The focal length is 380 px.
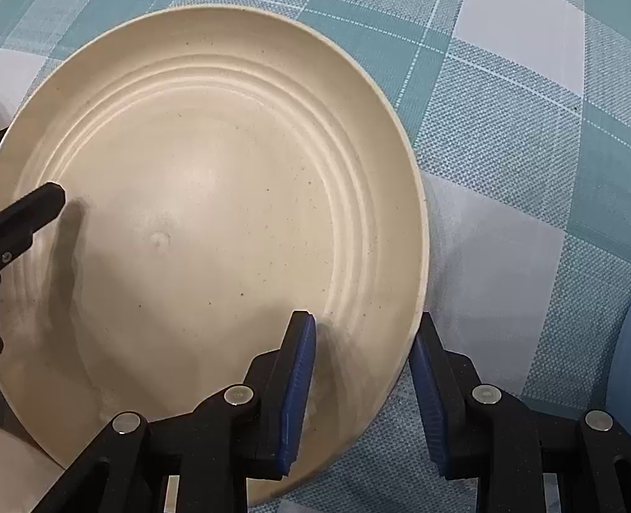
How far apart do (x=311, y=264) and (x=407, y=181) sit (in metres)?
0.047

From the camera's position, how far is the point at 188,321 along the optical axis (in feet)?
0.467

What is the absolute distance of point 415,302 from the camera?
4.27 inches

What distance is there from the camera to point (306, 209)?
0.141 metres

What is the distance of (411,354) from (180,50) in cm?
15.3

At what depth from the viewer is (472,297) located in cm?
13.7

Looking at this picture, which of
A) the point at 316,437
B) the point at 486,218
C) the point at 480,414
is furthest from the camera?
the point at 486,218

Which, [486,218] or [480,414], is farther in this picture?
[486,218]

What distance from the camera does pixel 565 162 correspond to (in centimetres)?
14.1

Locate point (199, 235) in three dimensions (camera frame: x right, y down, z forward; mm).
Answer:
(-47, -8, 147)

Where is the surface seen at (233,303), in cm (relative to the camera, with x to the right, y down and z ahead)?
(-3.2, 1.8, 14.2)

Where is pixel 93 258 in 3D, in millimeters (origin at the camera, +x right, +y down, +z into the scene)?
(-100, 3, 148)

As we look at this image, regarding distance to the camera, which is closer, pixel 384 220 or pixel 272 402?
pixel 272 402

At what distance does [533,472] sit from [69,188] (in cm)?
19.9

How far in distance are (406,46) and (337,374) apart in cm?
14.4

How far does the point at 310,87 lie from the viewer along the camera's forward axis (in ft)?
0.445

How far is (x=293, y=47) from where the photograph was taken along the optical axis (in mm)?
130

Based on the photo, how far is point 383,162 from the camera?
12.4 cm

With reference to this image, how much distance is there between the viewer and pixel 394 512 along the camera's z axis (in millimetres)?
128

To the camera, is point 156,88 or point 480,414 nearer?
point 480,414

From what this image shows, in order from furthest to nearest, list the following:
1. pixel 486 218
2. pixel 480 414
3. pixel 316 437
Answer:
pixel 486 218, pixel 316 437, pixel 480 414

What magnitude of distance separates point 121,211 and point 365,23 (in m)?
0.141

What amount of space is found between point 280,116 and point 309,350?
0.091m
